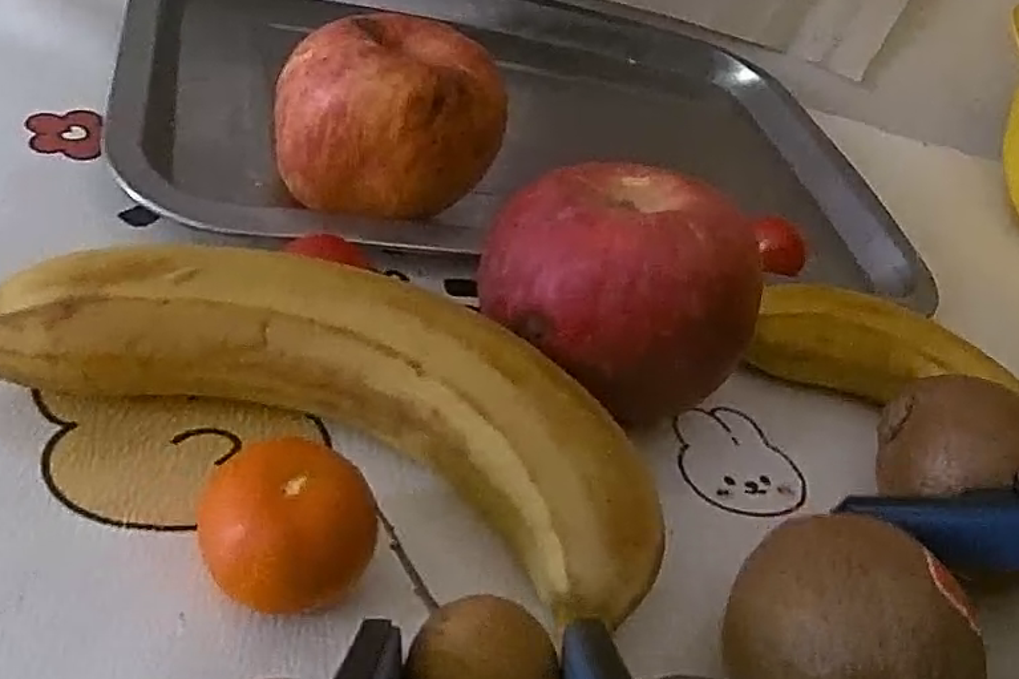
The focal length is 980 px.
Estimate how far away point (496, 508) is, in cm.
19.7
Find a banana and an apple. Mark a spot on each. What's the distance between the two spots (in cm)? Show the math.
Banana: at (356, 347), depth ≈ 20.1 cm
Apple: at (622, 270), depth ≈ 21.7 cm
Offset across the image ≈ 6.0 cm
Depth offset = 21.7 − 20.1 = 1.6 cm
Total distance = √(offset across the image² + depth offset²) = √(6.0² + 1.6²) = 6.2 cm
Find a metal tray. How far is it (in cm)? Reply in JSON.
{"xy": [601, 84], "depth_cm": 42.2}
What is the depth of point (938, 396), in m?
0.239
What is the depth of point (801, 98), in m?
0.505
